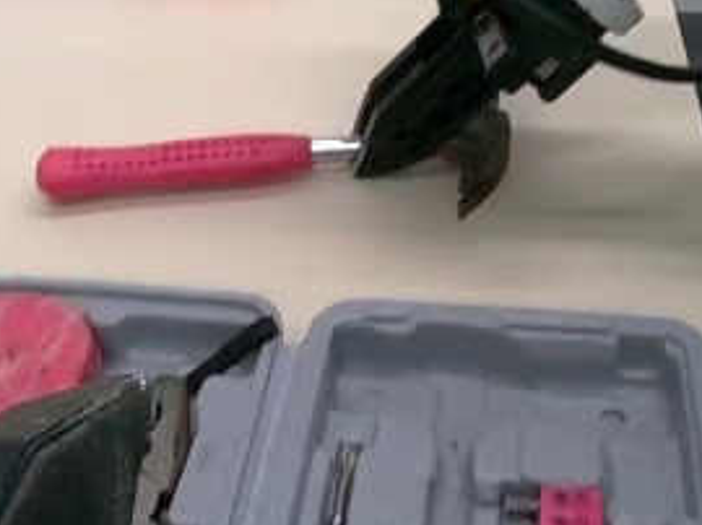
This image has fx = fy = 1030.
distance from camera to point (63, 159)? Use centimeters. Return JSON. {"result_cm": 38}
distance from camera to point (274, 326)? Use centimeters. Return JSON. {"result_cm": 30}
distance from camera to point (612, 453)? Use centimeters. Return JSON. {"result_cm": 27}
distance from camera to point (690, 159)? Use centimeters. Return JSON. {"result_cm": 39}
distance from camera to point (258, 219)? Use centimeters. Return JSON. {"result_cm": 37}
distance from camera to point (11, 243)? Use centimeters. Return JSON. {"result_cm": 37}
